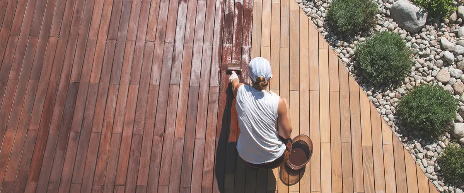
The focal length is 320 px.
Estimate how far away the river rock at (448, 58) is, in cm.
389.8
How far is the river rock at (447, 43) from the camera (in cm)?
394.7
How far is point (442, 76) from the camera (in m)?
3.838
